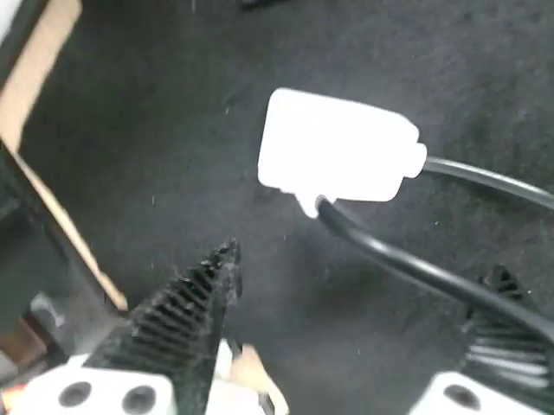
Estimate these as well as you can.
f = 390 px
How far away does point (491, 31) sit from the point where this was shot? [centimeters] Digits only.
12.8
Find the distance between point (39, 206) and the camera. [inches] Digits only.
6.4
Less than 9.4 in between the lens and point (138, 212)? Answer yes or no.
Yes
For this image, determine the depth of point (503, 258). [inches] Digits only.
6.6
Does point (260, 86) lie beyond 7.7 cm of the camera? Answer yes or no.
Yes
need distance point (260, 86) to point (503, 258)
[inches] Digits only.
4.9
